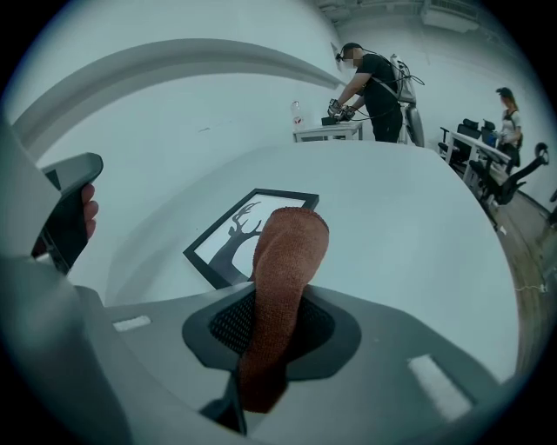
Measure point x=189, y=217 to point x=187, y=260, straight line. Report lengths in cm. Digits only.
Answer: 15.6
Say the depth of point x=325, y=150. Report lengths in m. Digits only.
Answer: 0.437
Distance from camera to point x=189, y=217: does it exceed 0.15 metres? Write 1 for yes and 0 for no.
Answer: 1
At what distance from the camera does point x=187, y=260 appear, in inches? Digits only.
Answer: 7.3
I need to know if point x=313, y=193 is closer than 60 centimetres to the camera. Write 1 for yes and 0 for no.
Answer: 1
